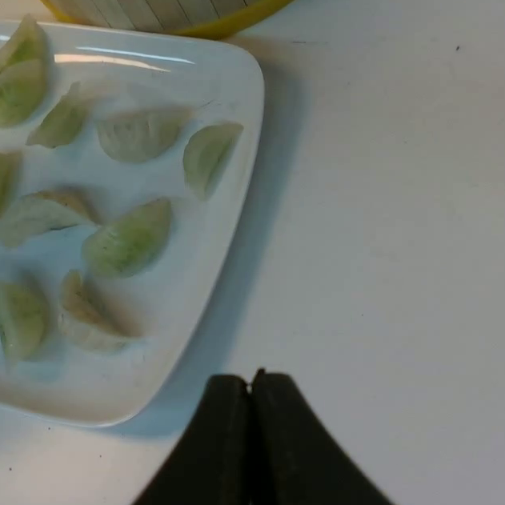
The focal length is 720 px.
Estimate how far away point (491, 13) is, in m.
0.41
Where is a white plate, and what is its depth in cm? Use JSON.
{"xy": [83, 388], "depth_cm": 39.4}
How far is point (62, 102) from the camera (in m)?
0.46
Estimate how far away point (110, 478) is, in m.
0.38
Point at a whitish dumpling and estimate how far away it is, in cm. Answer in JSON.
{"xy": [122, 248], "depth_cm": 40.2}
